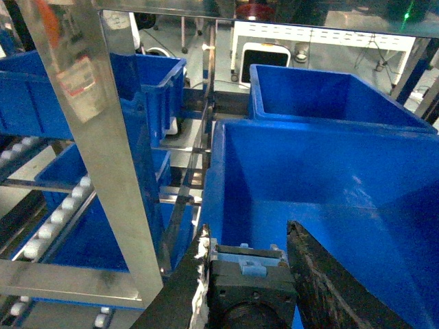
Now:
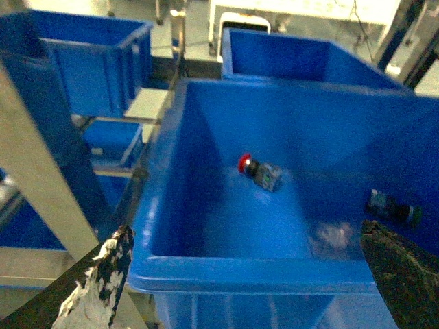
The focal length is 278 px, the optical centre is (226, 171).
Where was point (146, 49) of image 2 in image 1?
[179, 84]
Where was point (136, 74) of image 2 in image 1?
[170, 106]
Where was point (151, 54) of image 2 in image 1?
[183, 87]
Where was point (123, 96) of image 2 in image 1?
[160, 128]
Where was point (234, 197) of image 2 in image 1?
[265, 225]
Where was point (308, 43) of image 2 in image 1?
[330, 77]
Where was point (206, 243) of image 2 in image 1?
hidden
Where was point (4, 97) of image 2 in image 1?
[122, 161]
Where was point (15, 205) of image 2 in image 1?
[69, 228]
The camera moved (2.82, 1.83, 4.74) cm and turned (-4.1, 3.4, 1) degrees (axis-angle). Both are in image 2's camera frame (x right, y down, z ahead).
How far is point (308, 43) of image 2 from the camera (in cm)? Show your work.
Match in image 1: (330, 77)
Lens distortion: small
Corrected for the turn = (330, 77) rotated by (4.1, -3.4, -1) degrees = (312, 55)
Disparity in y = 55 - 43 = 12 px
Pixels from centre = 55 - 171 = -116 px
Depth = (focal length · move down - pixels from centre · move ahead) / disparity = (278 · 1.83 - (-116) · 4.74) / 12 = (508.74 - (-549.84)) / 12 = 1058.58 / 12 = 88.2 cm
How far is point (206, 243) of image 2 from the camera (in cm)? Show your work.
Match in image 1: hidden, so can't triangulate
Depth ≈ 39.9 cm
